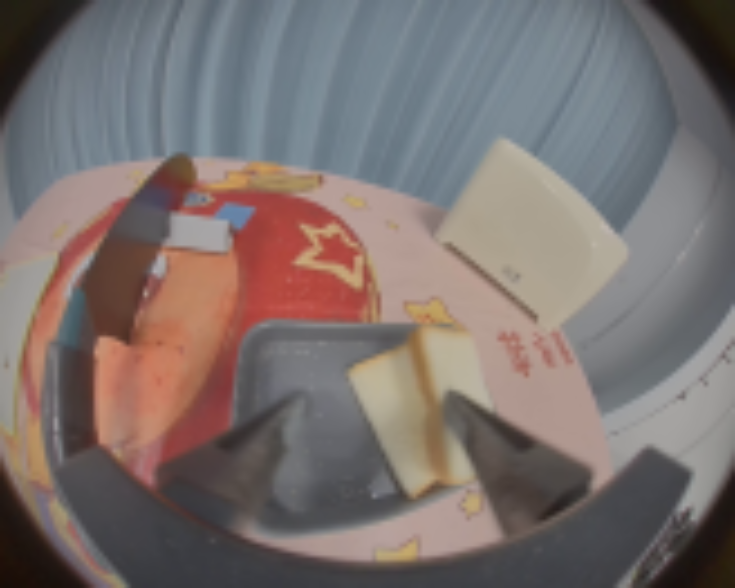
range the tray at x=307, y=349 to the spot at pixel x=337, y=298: 0.050 metres
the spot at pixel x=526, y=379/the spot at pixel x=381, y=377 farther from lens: the spot at pixel x=526, y=379
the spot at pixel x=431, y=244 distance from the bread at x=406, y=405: 0.216 metres
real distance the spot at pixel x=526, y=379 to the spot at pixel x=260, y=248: 0.282 metres
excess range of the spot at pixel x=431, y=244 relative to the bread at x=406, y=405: 0.162 metres
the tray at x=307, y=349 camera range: 0.113 metres
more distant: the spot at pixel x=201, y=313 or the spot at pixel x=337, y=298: the spot at pixel x=337, y=298
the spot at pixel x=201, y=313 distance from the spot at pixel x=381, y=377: 0.120 metres
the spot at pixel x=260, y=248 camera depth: 0.159 metres
